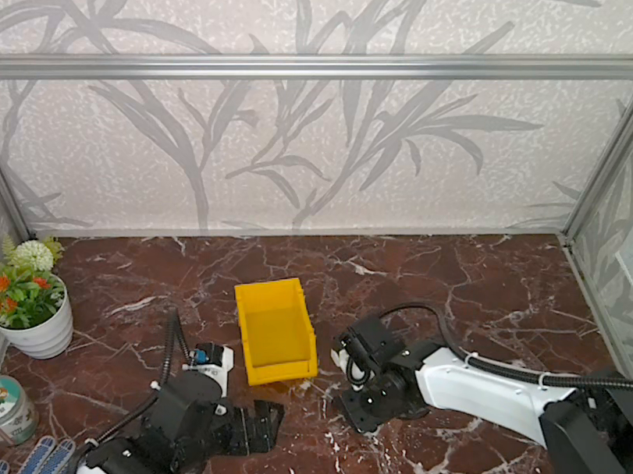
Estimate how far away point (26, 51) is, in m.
0.96
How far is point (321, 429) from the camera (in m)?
0.95
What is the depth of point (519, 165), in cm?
116.0
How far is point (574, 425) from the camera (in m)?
0.49
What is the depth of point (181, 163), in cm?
114.6
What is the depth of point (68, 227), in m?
1.27
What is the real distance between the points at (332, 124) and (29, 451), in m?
0.77
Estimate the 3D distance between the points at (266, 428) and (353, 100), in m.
0.62
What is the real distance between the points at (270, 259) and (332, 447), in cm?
42.5
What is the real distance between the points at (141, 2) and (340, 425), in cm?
75.1
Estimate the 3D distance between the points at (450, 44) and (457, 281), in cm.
44.9
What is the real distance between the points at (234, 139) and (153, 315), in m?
0.37
